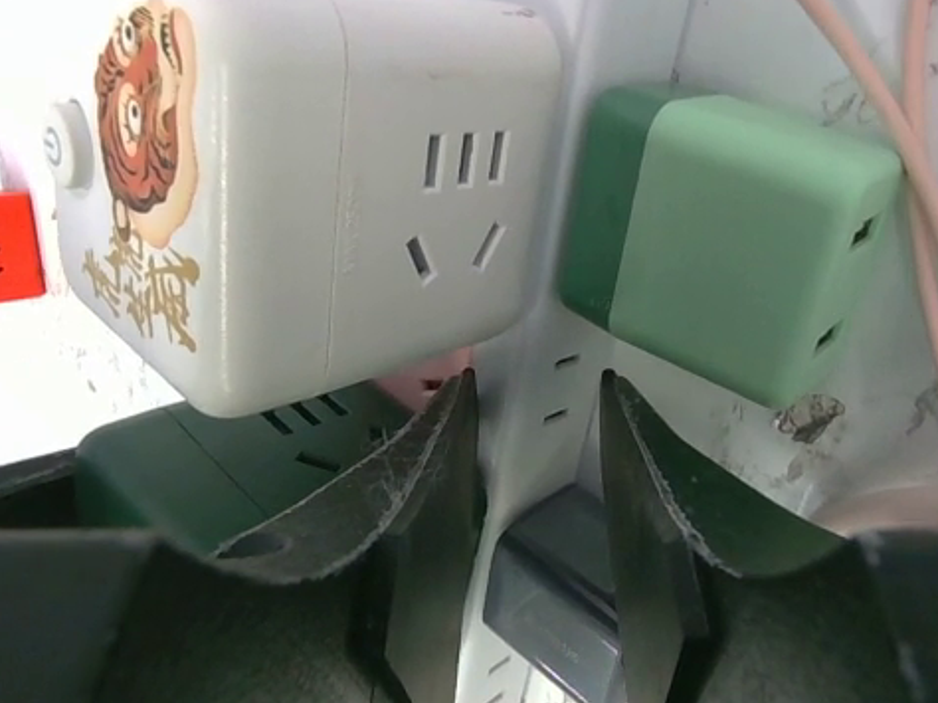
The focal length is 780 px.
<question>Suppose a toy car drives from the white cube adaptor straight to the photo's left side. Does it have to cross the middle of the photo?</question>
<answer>no</answer>
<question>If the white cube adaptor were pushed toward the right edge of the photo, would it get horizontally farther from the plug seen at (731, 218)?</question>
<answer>no</answer>
